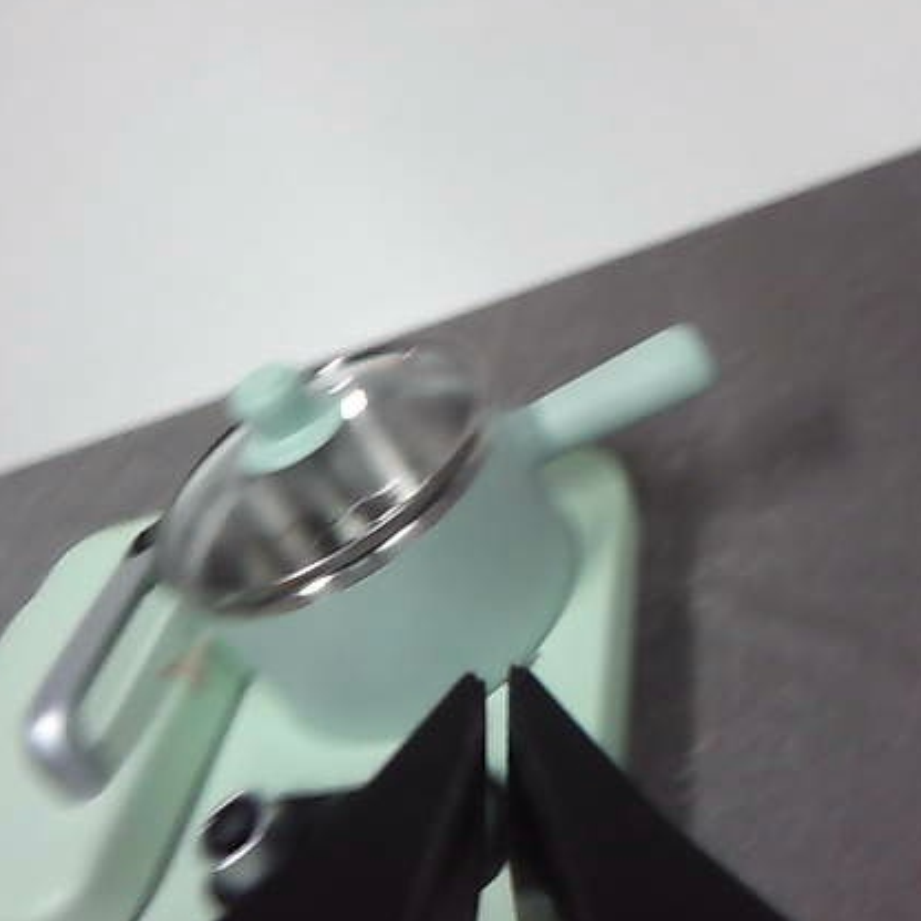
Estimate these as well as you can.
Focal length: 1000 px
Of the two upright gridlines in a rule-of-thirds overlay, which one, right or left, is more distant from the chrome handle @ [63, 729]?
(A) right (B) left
A
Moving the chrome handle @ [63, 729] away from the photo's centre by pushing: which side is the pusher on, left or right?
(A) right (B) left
A
